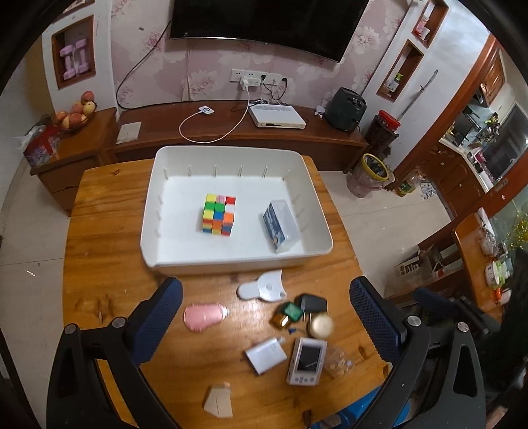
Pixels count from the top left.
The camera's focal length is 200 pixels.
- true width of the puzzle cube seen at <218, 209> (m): 0.054
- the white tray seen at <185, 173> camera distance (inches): 16.6
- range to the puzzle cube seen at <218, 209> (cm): 34.7
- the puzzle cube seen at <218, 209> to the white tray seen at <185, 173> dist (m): 0.148
